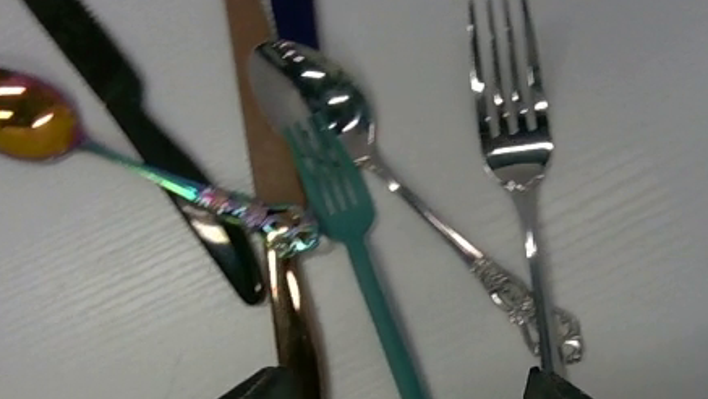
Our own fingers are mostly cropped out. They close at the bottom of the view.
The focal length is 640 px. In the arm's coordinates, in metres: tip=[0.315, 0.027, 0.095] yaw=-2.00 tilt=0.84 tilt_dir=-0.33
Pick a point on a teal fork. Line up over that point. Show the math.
Teal fork: pixel (379, 299)
Spot straight below the gripper: (435, 342)
Error right in the picture ≈ -0.021 m
Error up in the picture ≈ 0.017 m
Picture right, in the arm's axes = (cos(yaw), sin(yaw)) = (cos(-2.00), sin(-2.00)) = (-0.416, -0.909)
Picture up, in the arm's axes = (-sin(yaw), cos(yaw)) = (0.909, -0.416)
Move = error right × picture right + error up × picture up = -0.021 × (-0.416, -0.909) + 0.017 × (0.909, -0.416) = (0.024, 0.012) m
Goal = tip + move = (0.315, 0.027) + (0.024, 0.012) = (0.339, 0.039) m
Distance to move = √(0.024² + 0.012²) = 0.027 m
Lined up before the move (within 0.02 m)? 0.027 ≥ 0.02, so no
